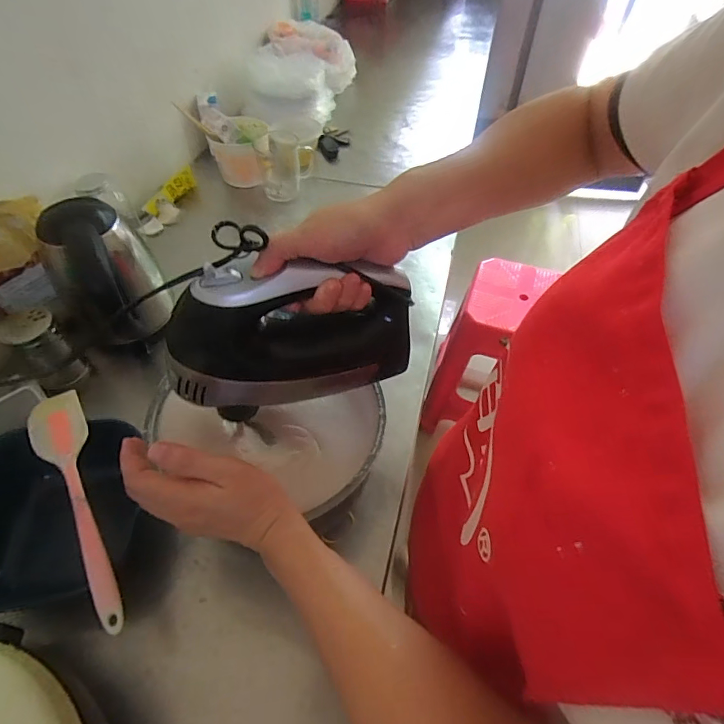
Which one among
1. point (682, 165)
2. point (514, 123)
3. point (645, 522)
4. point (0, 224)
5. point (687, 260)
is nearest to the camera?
point (645, 522)

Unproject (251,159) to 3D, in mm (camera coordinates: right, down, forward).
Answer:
(-217, -398, 864)

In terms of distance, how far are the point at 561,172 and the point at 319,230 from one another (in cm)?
21.0

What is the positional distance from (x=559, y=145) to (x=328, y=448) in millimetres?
335

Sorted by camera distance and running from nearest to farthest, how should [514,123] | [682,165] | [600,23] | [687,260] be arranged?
[687,260] → [682,165] → [514,123] → [600,23]

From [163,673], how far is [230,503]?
24.6cm

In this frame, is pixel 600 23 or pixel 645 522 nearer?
pixel 645 522

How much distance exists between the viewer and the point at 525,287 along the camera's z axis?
119.5 cm

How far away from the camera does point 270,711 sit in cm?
40.0

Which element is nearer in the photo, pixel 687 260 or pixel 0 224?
pixel 687 260

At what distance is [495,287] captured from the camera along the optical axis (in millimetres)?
1193

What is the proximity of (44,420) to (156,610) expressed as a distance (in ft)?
0.790

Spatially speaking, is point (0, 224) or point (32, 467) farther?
point (0, 224)

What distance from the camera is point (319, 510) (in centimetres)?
38.6

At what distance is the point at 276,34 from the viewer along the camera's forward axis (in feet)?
3.798

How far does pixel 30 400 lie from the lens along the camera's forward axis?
52.4 cm

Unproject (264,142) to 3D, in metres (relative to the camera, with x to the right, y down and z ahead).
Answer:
(-0.189, -0.426, 0.855)

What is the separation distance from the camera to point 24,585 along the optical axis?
45.2cm

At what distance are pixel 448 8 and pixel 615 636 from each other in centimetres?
253.0

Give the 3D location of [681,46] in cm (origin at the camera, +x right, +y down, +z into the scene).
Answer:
(18.7, -18.5, 25.8)

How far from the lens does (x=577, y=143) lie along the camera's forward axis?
352 millimetres

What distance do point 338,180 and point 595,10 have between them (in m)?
1.901

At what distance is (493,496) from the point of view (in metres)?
0.224
